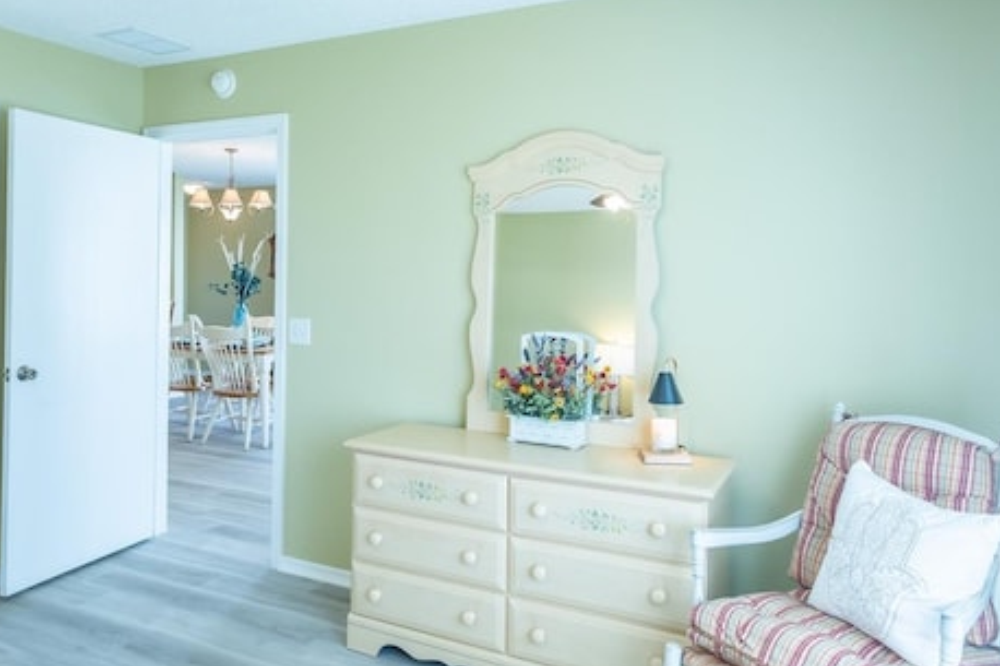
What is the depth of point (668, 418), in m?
2.75
